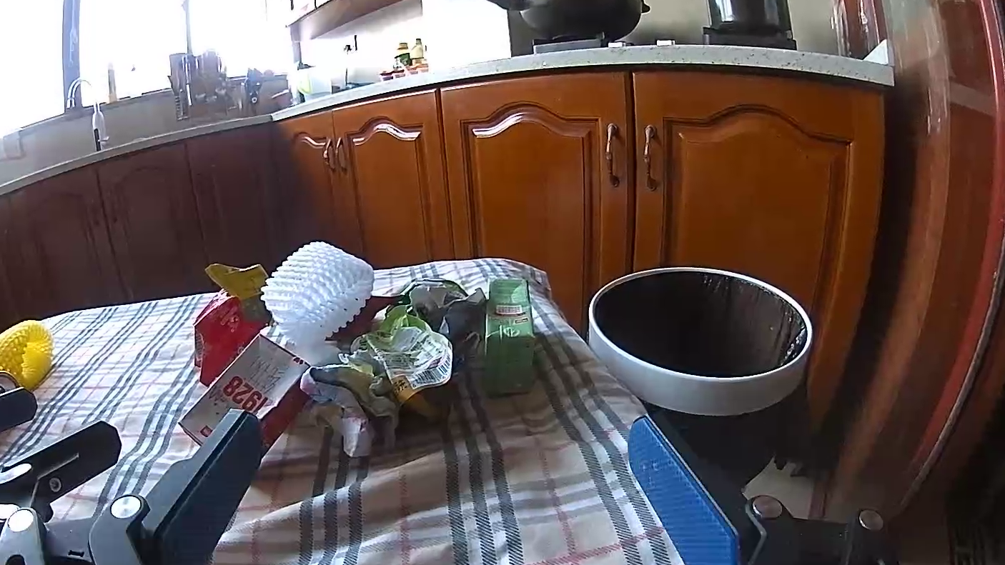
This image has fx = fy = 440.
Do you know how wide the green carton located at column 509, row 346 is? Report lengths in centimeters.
To grasp the green carton located at column 509, row 346, the gripper must open about 3.2 centimeters.
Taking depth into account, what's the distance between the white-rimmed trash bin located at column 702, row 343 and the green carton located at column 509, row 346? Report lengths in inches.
The white-rimmed trash bin located at column 702, row 343 and the green carton located at column 509, row 346 are 10.5 inches apart.
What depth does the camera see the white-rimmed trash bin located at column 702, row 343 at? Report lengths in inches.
The white-rimmed trash bin located at column 702, row 343 is at a depth of 16.1 inches.
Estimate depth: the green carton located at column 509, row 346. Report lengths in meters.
Seen from the camera, the green carton located at column 509, row 346 lies at a depth of 0.280 meters.
